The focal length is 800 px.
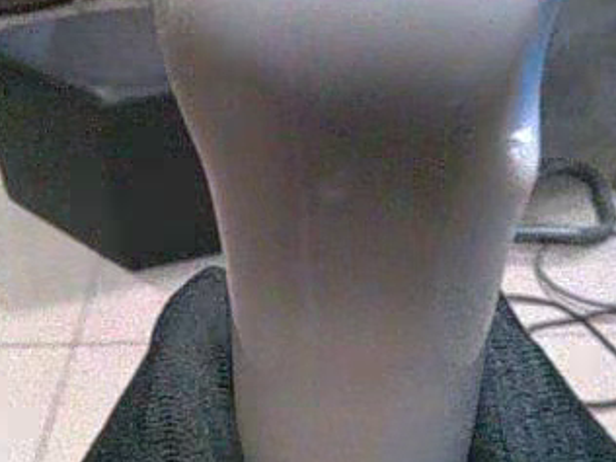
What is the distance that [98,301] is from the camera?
1.096 m

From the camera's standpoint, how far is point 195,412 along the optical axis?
2.51 inches

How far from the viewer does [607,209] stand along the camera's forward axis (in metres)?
1.252

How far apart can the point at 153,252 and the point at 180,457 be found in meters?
1.098

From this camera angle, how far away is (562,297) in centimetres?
109.6

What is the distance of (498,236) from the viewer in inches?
2.27

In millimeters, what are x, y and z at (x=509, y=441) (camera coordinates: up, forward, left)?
(-17, 65, -16)

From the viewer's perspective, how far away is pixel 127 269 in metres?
1.154

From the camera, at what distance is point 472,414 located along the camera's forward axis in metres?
0.066

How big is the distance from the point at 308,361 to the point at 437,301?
0.011 meters

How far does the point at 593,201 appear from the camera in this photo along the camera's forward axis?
50.48 inches

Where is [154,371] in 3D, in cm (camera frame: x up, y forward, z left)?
(-1.3, 7.0, 1.4)

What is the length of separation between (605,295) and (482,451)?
1.105m

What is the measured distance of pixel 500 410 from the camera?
67mm

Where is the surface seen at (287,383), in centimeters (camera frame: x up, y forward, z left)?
(-1.2, 6.1, 0.2)
